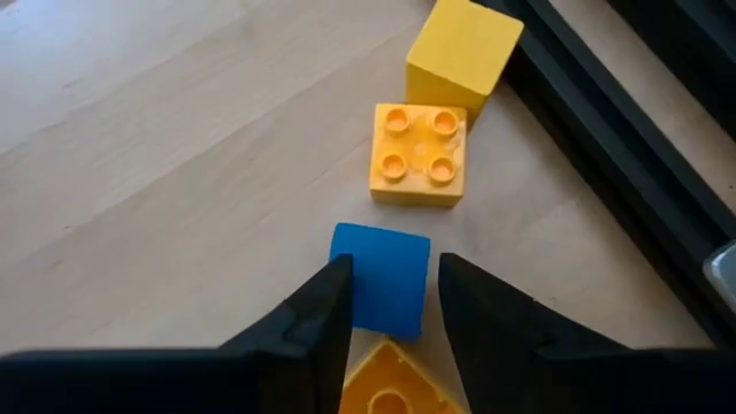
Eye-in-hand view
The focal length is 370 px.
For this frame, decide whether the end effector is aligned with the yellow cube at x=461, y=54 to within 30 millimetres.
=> No
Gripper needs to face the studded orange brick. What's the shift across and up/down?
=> 7 millimetres right and 28 millimetres up, roughly.
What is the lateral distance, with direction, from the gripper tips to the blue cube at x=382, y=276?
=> Looks like 7 millimetres left.
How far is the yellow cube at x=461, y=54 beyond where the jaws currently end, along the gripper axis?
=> Roughly 39 millimetres.
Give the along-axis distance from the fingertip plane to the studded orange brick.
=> About 31 millimetres, forward only.
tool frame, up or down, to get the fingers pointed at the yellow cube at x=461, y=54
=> Move up.
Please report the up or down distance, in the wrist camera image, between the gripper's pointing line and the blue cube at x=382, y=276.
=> It's 2 millimetres down.
